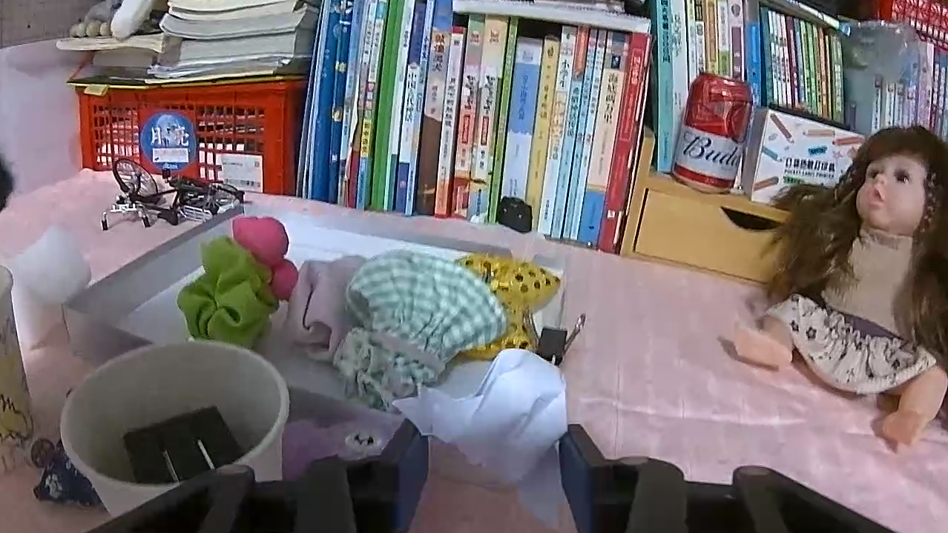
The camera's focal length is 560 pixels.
Query: Nudge the doll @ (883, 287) a little rightward in the picture: are the white tissue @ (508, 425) and the doll then further apart or closer together?
Result: further apart
Query: If the white tissue and the doll swapped places, would the white tissue end up farther from the camera than it is now?
Result: yes
Query: Would a right-to-left scan of this photo reach the white tissue before the doll?
Result: no
Query: Does the doll fail to be nearer the camera than the white tissue?
Result: yes
